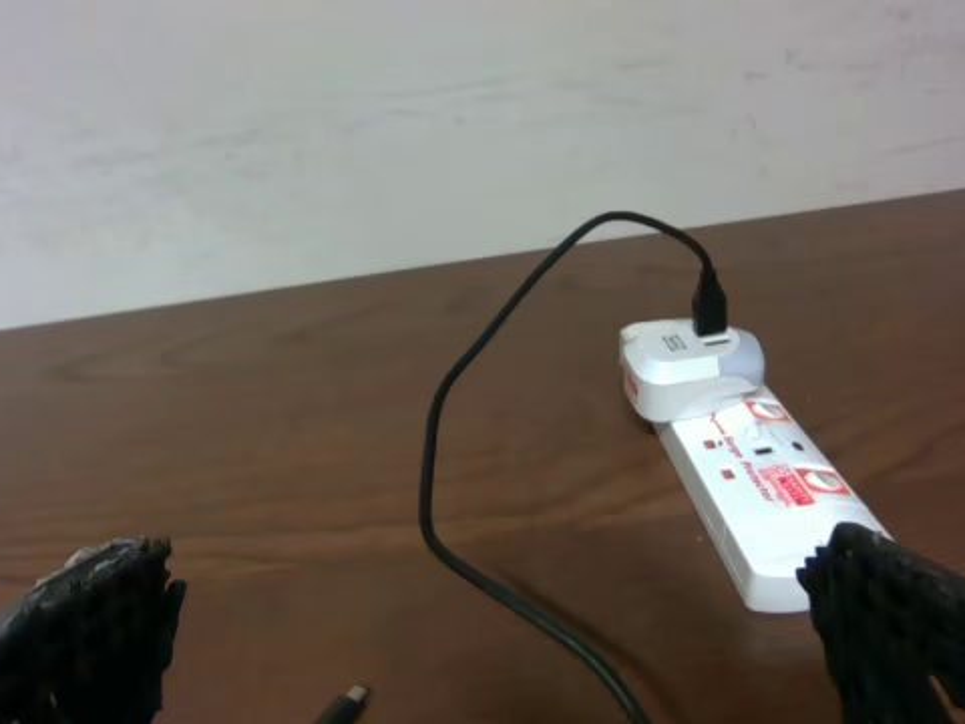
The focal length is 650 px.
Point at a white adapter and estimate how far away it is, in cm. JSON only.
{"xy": [770, 493], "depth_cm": 28.0}
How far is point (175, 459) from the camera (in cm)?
41.1
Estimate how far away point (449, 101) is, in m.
0.54
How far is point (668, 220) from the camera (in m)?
0.60
